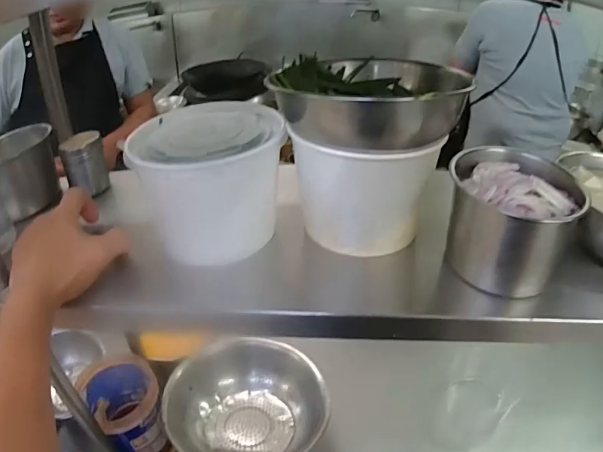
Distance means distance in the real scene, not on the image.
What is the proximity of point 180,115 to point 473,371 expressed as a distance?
666 millimetres

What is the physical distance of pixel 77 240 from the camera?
14.79 inches

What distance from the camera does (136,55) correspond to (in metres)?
1.276

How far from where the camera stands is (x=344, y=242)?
0.406m

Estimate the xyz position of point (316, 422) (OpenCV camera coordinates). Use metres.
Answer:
(0.020, 0.308, 0.686)

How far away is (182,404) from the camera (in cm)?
67.9

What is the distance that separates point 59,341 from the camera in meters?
0.835

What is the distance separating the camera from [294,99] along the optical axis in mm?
353

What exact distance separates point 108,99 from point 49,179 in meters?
0.867

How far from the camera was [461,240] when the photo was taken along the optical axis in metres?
0.376

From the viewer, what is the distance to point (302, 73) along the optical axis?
1.368 feet

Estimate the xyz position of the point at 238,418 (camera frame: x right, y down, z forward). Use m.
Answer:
(-0.110, 0.315, 0.719)

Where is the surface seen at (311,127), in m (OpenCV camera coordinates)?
(0.006, -0.078, 0.359)

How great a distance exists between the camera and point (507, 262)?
367 millimetres
